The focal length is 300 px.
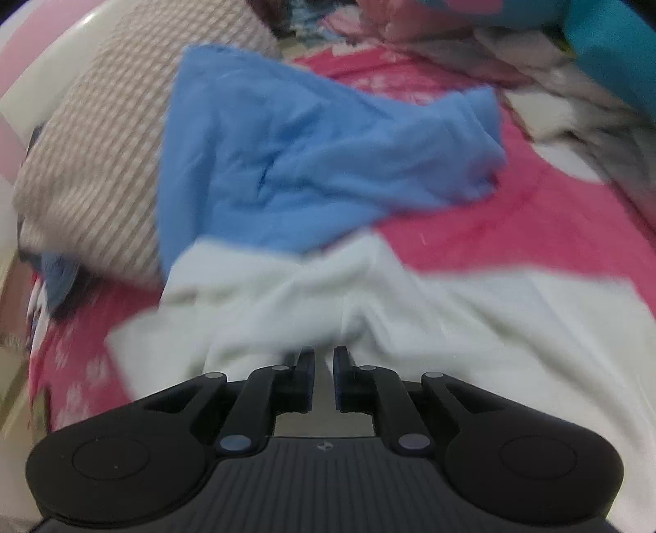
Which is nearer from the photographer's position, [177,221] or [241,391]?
[241,391]

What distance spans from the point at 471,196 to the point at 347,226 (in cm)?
9.3

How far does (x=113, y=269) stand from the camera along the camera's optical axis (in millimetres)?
222

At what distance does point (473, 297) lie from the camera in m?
0.148

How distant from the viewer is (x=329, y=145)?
0.638 feet

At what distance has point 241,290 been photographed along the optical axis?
0.502 feet

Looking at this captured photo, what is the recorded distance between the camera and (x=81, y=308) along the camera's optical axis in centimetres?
29.3

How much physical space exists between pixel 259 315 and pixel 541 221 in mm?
187

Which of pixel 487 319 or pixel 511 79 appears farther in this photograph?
pixel 511 79

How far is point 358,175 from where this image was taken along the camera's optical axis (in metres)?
0.205

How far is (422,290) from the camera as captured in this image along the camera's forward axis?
0.144m

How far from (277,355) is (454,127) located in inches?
6.98

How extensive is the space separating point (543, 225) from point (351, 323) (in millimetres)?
147

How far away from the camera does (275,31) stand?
502mm

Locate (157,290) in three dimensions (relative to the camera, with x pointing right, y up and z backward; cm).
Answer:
(-14.7, -0.9, -24.9)

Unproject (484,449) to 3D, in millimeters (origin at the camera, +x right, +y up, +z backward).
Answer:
(35, -36, -51)

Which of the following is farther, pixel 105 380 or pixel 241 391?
pixel 105 380
